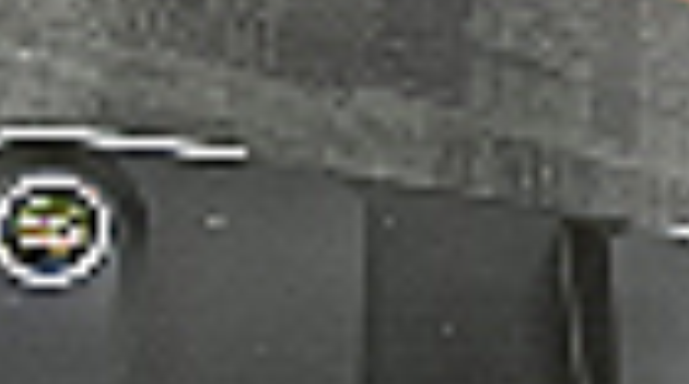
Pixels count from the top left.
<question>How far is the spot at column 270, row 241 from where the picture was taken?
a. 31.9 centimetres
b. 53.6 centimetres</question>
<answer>b.</answer>
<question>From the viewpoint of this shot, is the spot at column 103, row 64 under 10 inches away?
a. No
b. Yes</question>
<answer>a.</answer>
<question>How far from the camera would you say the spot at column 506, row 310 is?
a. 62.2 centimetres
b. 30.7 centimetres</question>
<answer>a.</answer>
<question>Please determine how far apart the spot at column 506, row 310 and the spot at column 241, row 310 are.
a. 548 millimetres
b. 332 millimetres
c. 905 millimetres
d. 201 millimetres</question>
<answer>d.</answer>
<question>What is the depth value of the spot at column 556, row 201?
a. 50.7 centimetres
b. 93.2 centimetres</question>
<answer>b.</answer>
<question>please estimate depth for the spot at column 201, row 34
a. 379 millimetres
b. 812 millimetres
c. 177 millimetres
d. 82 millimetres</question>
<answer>b.</answer>
